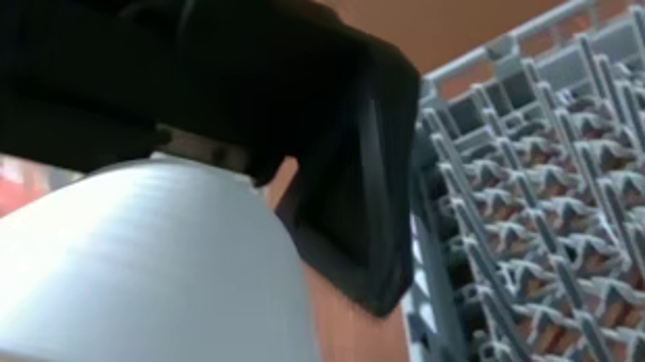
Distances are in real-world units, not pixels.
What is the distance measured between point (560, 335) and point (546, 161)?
207 mm

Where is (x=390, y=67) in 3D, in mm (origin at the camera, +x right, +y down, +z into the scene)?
(19, -31, 188)

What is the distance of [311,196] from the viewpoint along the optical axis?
194 millimetres

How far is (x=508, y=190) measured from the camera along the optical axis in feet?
2.126

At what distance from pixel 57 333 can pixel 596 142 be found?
0.634m

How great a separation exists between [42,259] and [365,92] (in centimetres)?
11.6

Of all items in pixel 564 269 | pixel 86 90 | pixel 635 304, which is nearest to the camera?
pixel 86 90

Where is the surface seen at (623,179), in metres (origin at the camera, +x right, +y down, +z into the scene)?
(0.258, -0.001, 0.575)

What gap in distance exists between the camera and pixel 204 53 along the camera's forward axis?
0.186 m

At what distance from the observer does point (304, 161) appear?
20.5 centimetres

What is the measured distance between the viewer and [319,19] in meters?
0.188

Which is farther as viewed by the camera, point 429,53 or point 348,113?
point 429,53

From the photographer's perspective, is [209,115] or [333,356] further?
[333,356]

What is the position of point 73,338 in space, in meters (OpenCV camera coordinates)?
(-0.025, 0.016, 0.067)

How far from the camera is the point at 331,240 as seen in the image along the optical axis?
18.1 cm

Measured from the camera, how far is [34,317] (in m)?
0.069

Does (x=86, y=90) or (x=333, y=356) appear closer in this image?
(x=86, y=90)

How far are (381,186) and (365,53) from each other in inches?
1.82

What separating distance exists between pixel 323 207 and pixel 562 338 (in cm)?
37.6

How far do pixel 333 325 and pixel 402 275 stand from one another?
52.5cm

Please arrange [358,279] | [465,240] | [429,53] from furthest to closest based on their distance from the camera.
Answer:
[429,53], [465,240], [358,279]

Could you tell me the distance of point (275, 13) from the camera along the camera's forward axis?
0.183 meters

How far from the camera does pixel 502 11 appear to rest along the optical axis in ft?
2.812
